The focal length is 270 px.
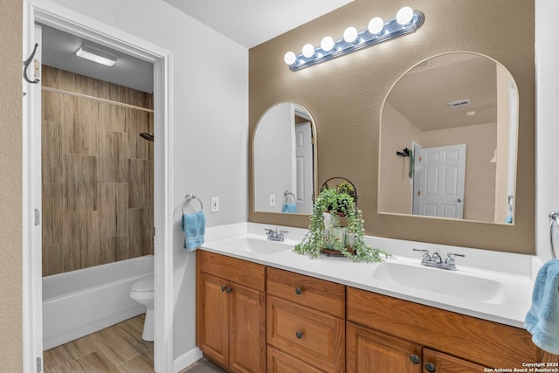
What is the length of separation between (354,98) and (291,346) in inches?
60.0

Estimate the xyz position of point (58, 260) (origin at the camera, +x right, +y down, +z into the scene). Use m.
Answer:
(-2.15, 0.72, 2.66)

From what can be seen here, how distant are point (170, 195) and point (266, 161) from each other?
815 millimetres

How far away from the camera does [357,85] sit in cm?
179

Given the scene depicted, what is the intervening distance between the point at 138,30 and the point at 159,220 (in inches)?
47.1

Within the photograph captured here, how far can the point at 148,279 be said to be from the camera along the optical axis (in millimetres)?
2412

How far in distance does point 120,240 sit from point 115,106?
1.52 metres

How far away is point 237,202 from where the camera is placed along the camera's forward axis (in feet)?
7.57

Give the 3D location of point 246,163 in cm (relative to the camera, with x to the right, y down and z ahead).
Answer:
(-29, -20, 240)

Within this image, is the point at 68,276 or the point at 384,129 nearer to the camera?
the point at 384,129

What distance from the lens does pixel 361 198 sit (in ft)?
5.83

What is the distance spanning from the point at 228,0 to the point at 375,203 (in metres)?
1.61

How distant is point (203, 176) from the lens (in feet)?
6.67

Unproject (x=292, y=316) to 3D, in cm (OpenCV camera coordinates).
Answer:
(7, 67, 141)

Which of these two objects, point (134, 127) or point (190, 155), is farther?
point (134, 127)

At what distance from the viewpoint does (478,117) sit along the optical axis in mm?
1399

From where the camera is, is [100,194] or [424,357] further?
[100,194]

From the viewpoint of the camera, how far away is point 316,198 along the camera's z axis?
6.07 ft

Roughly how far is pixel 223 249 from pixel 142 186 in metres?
2.03

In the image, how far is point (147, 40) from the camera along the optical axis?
67.5 inches

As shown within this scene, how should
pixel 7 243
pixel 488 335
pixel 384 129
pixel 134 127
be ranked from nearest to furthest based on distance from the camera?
1. pixel 7 243
2. pixel 488 335
3. pixel 384 129
4. pixel 134 127

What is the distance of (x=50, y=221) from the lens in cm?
260

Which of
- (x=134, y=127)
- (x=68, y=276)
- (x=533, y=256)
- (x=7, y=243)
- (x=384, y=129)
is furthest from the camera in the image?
(x=134, y=127)
